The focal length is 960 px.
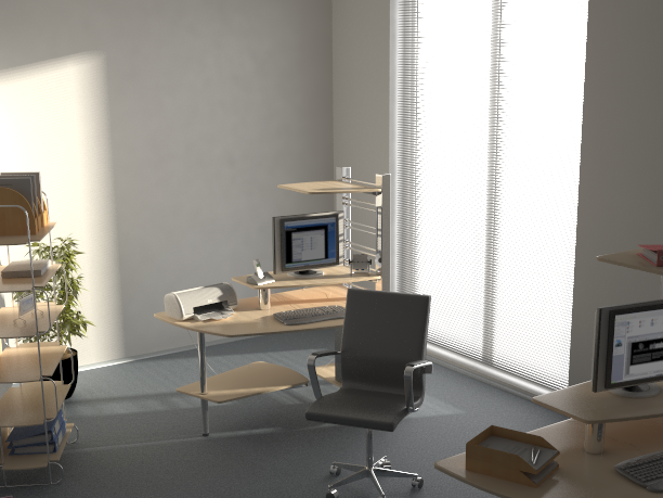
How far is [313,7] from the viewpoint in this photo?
795cm

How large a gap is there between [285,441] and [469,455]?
2.37 m

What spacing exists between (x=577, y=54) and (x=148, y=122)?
320 cm

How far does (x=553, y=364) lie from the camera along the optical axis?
6439 millimetres

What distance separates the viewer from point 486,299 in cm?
695

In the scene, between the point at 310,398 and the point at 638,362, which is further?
the point at 310,398

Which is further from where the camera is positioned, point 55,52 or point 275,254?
point 55,52

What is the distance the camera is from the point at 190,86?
7479 millimetres

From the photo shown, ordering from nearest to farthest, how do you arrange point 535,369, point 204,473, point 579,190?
point 204,473 → point 579,190 → point 535,369

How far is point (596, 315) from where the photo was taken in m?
4.01

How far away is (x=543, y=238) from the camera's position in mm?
6420

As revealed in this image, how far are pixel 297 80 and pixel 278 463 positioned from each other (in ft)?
11.6

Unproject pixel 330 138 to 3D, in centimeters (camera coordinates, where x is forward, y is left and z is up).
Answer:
(825, 0, 94)

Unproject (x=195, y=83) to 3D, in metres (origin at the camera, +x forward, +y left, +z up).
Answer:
(7.50, 1.03, 1.26)

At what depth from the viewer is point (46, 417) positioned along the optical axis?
538 centimetres

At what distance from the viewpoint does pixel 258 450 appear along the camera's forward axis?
19.1 feet

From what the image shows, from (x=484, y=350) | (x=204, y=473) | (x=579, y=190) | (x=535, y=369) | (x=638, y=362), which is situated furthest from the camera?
(x=484, y=350)

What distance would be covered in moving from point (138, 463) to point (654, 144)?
11.6ft

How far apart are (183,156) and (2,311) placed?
2.29 meters

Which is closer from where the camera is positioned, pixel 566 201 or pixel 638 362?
pixel 638 362

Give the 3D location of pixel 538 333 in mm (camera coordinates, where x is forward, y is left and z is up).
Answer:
(6523, -1428, -581)

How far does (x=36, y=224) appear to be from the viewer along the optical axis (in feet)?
17.6

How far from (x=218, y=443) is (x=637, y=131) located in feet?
10.3
